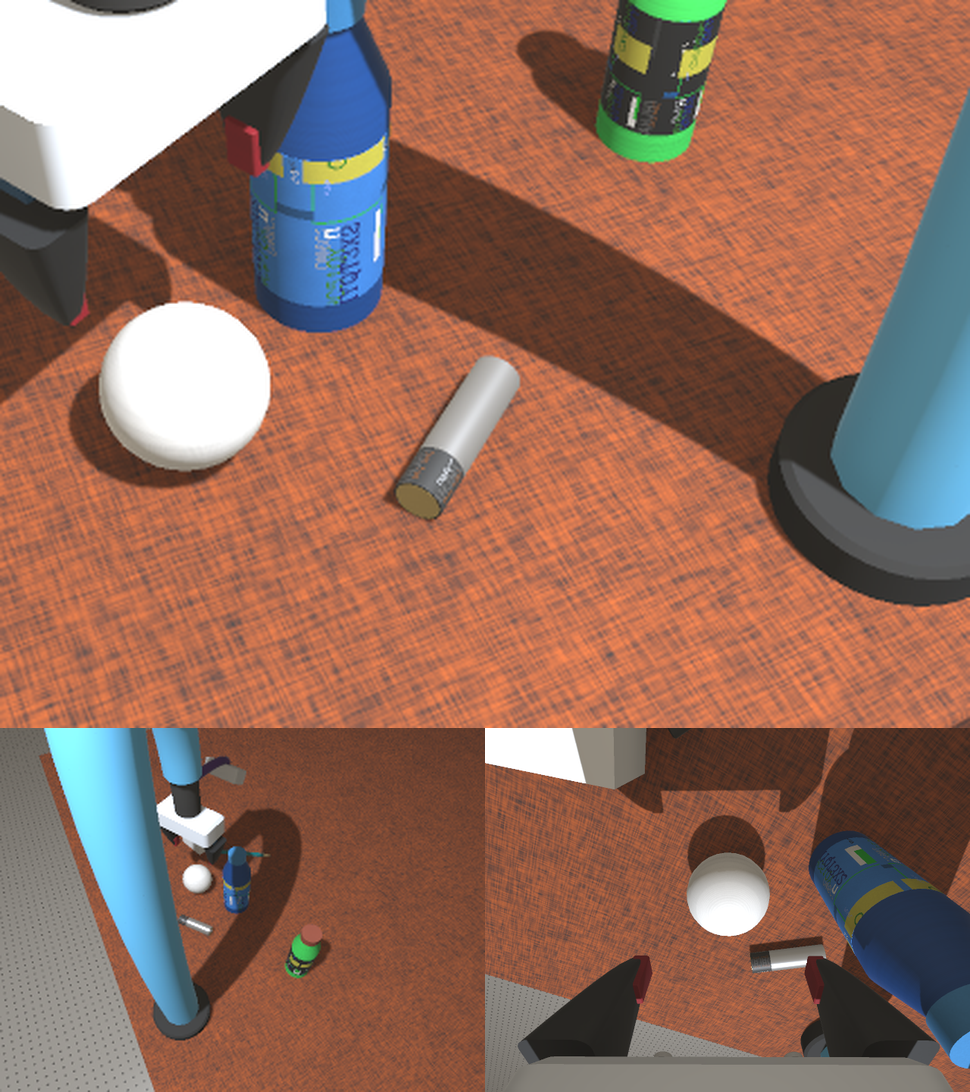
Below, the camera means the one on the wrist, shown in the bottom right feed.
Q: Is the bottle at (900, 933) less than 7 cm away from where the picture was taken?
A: no
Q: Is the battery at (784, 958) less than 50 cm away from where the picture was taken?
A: yes
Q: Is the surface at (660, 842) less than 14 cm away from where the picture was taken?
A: no
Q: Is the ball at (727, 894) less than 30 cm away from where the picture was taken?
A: yes
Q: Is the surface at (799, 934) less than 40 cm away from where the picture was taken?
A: yes
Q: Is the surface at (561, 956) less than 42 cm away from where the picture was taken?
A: yes
